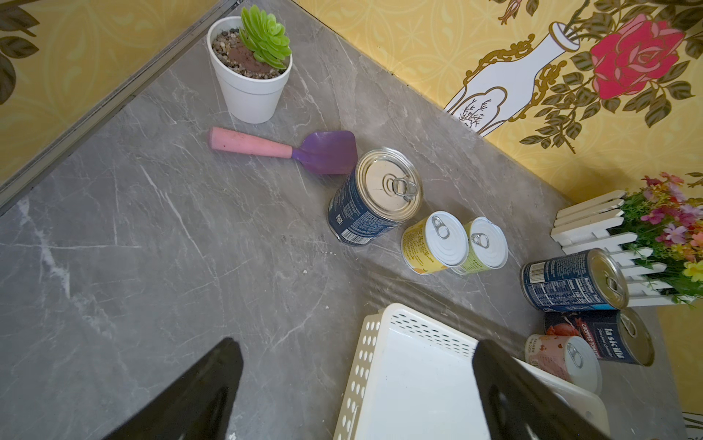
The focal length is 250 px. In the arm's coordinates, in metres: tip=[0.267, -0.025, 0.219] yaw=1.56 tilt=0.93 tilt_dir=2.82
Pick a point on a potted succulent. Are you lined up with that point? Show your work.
Potted succulent: at (250, 51)
Where the gripper would land if lowered straight down: (281, 334)
Offset right in the image: about -0.079 m
Offset up in the image: about 0.286 m
Image right, in the arm's axes = (cos(yaw), sin(yaw)) = (cos(1.56), sin(1.56)) = (0.011, 1.000)
Image up, in the arm's axes = (-sin(yaw), cos(yaw)) = (-1.000, 0.011)
Move = offset right * image right + offset up * image up = -0.079 * (0.011, 1.000) + 0.286 * (-1.000, 0.011) = (-0.287, -0.076) m
New position = tip + move = (0.267, -0.025) + (-0.287, -0.076) = (-0.020, -0.101) m
Distance to move = sqrt((-0.287)^2 + (-0.076)^2) = 0.297 m
Lined up (within 0.02 m)? 0.297 >= 0.02, so no
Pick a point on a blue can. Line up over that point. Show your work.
Blue can: at (577, 281)
Where the gripper would land if lowered straight down: (281, 334)
Offset right in the image: about 0.422 m
Offset up in the image: about 0.065 m
Image right, in the arm's axes = (cos(yaw), sin(yaw)) = (cos(1.56), sin(1.56)) = (0.011, 1.000)
Image up, in the arm's axes = (-sin(yaw), cos(yaw)) = (-1.000, 0.011)
Move = offset right * image right + offset up * image up = 0.422 * (0.011, 1.000) + 0.065 * (-1.000, 0.011) = (-0.060, 0.423) m
New position = tip + move = (0.267, -0.025) + (-0.060, 0.423) = (0.207, 0.398) m
Distance to move = sqrt((-0.060)^2 + 0.423^2) = 0.427 m
Lined up to begin with (within 0.02 m)? 0.427 >= 0.02, so no
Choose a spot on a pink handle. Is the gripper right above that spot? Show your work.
Pink handle: at (230, 141)
Where the gripper would land if lowered straight down: (281, 334)
Offset right in the image: about -0.087 m
Offset up in the image: about 0.203 m
Image right, in the arm's axes = (cos(yaw), sin(yaw)) = (cos(1.56), sin(1.56)) = (0.011, 1.000)
Image up, in the arm's axes = (-sin(yaw), cos(yaw)) = (-1.000, 0.011)
Move = offset right * image right + offset up * image up = -0.087 * (0.011, 1.000) + 0.203 * (-1.000, 0.011) = (-0.204, -0.085) m
New position = tip + move = (0.267, -0.025) + (-0.204, -0.085) = (0.063, -0.110) m
Distance to move = sqrt((-0.204)^2 + (-0.085)^2) = 0.221 m
Lined up (within 0.02 m)? 0.221 >= 0.02, so no
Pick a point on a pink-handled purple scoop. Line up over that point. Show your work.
Pink-handled purple scoop: at (326, 153)
Where the gripper would land if lowered straight down: (281, 334)
Offset right in the image: about 0.038 m
Offset up in the image: about 0.232 m
Image right, in the arm's axes = (cos(yaw), sin(yaw)) = (cos(1.56), sin(1.56)) = (0.011, 1.000)
Image up, in the arm's axes = (-sin(yaw), cos(yaw)) = (-1.000, 0.011)
Move = offset right * image right + offset up * image up = 0.038 * (0.011, 1.000) + 0.232 * (-1.000, 0.011) = (-0.232, 0.041) m
New position = tip + move = (0.267, -0.025) + (-0.232, 0.041) = (0.035, 0.016) m
Distance to move = sqrt((-0.232)^2 + 0.041^2) = 0.236 m
Lined up to begin with (within 0.02 m)? 0.236 >= 0.02, so no
